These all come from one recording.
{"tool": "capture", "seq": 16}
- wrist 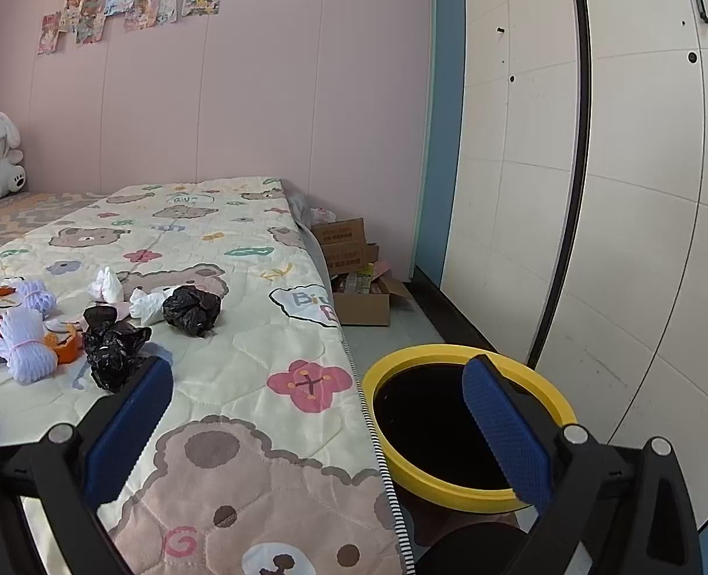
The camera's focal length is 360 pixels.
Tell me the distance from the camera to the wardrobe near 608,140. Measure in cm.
~65.0 cm

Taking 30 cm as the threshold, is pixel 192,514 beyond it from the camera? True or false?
False

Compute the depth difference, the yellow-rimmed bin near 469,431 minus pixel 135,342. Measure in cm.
~18.3 cm

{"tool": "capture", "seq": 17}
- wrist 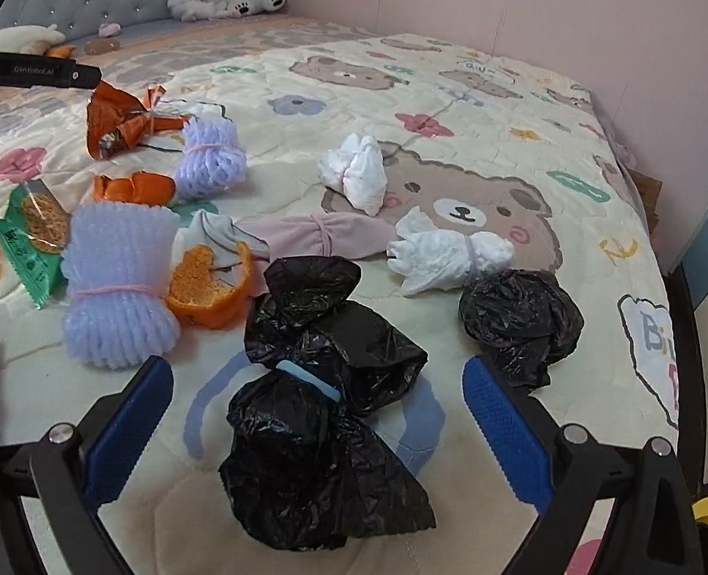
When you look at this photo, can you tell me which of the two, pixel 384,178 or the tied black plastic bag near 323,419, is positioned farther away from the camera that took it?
Pixel 384,178

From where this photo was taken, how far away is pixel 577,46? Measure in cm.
~98.4 cm

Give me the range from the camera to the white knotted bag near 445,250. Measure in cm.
~21.4 cm

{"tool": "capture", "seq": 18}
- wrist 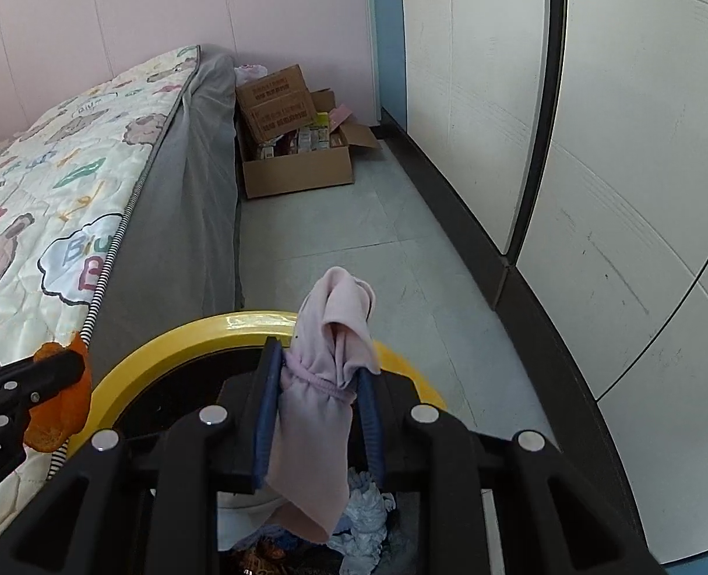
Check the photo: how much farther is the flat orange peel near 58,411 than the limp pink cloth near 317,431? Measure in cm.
~2.1 cm

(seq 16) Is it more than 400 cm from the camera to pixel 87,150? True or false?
False

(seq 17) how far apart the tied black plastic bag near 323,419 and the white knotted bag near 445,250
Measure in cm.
~13.0 cm

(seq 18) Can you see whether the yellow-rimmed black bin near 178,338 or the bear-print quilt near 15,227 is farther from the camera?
The bear-print quilt

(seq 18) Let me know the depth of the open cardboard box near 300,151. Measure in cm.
~142.6 cm

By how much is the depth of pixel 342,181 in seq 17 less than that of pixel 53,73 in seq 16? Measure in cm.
96.1 cm

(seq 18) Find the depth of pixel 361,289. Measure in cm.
~13.4 cm

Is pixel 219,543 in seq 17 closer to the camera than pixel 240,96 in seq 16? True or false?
True

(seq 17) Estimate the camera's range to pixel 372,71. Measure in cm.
~65.3 cm

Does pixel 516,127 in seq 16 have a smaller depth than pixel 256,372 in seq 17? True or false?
False

